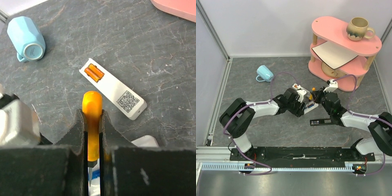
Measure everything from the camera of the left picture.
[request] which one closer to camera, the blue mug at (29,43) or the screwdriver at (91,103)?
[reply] The screwdriver.
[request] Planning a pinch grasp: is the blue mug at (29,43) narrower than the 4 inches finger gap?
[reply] Yes.
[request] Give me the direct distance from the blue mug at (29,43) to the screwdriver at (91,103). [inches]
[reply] 13.2 inches.
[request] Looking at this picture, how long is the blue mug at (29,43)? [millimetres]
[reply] 123 millimetres.
